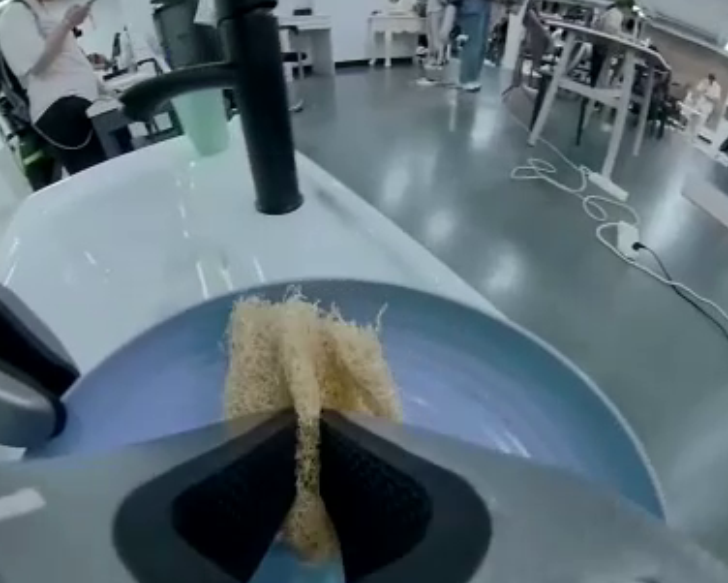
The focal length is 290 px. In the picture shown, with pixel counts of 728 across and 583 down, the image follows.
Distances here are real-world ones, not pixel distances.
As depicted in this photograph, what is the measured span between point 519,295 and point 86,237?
3.328 ft

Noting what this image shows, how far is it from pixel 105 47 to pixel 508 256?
368.4cm

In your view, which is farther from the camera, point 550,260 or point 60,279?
point 550,260

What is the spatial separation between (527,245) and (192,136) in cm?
109.1

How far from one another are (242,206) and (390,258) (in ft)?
0.491

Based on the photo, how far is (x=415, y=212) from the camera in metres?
1.148

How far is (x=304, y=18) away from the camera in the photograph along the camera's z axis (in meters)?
2.694

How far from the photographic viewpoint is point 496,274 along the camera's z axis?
36.82 inches

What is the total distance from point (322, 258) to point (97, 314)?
0.171m

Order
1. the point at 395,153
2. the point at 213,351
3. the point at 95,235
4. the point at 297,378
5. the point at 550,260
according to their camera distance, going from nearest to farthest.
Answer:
the point at 297,378 → the point at 213,351 → the point at 95,235 → the point at 550,260 → the point at 395,153

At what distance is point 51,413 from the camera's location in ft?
0.223

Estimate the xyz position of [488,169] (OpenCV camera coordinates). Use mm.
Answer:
(649, -602, 1401)

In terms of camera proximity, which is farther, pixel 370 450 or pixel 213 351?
pixel 213 351

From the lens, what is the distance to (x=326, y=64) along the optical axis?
9.652ft

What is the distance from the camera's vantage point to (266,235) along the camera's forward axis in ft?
0.722

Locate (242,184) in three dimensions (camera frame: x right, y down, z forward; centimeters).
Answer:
(-12.3, -11.1, 27.3)

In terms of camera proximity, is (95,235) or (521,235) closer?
(95,235)

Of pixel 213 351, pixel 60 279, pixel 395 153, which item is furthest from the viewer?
pixel 395 153

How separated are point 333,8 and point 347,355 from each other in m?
4.567

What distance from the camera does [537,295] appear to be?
88.0cm

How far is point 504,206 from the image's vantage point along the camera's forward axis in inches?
46.65

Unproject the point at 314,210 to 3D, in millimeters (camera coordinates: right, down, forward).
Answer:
(-41, -69, 240)

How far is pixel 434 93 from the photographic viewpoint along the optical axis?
2.395m
